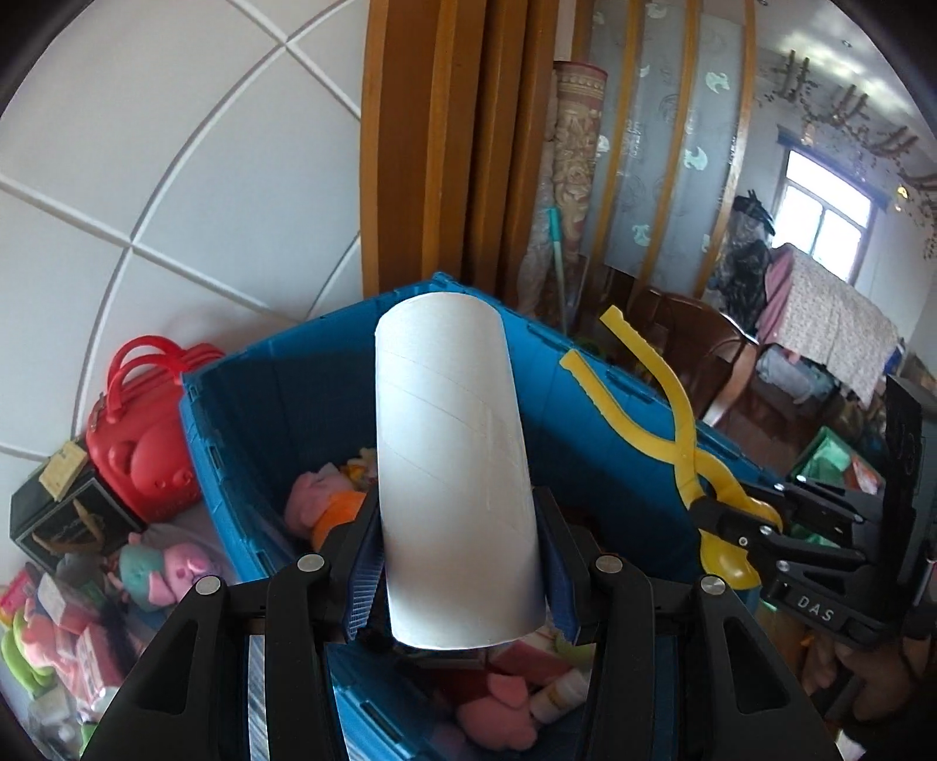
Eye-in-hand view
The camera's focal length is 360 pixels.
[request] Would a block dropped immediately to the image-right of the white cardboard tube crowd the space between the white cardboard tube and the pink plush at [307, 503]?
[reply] no
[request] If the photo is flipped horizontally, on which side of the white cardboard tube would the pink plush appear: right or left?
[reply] right
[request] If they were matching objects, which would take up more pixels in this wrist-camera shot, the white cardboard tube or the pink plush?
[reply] the white cardboard tube
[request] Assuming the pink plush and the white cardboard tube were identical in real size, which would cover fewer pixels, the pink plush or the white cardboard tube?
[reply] the pink plush
